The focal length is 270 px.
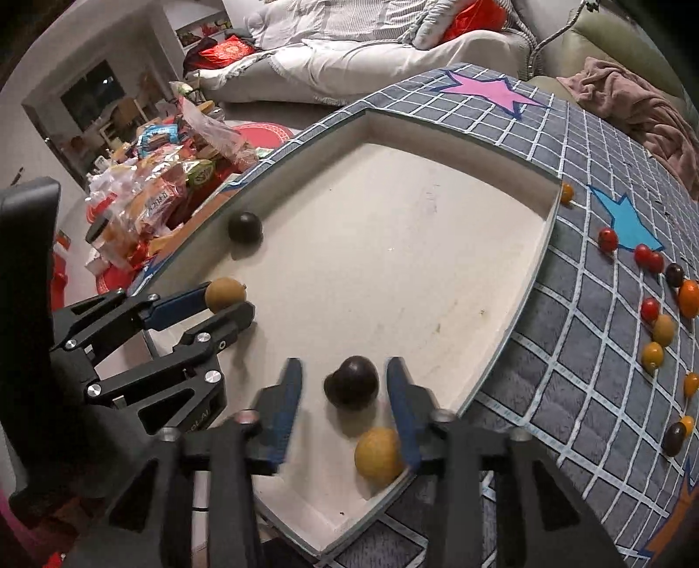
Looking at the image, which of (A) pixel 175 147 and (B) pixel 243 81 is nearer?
(A) pixel 175 147

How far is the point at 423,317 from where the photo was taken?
0.499ft

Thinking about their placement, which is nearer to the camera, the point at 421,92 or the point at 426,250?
the point at 426,250

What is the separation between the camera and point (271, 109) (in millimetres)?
1577

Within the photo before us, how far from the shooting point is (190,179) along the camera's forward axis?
47.0 cm

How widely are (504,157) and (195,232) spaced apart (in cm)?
25.7

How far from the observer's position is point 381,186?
20.9 centimetres

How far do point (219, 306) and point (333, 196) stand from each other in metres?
0.13

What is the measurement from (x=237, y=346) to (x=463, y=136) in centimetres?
24.6

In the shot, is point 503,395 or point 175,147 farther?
point 175,147

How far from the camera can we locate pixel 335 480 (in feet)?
0.39

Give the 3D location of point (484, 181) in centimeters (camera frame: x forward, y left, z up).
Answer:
(19.4, -12.3, 10.2)

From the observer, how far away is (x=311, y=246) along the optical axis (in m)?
0.19

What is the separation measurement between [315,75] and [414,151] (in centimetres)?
126.3

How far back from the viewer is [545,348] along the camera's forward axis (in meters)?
0.13

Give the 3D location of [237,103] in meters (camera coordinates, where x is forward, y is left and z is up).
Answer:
(1.835, 0.958, 1.776)

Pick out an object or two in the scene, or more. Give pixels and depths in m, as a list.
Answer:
- dark round fruit (351, 382): 0.120 m
- yellow round fruit (377, 456): 0.104 m
- tan fruit (225, 294): 0.156 m
- tray floor (392, 244): 0.179 m

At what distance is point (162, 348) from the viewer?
0.16m
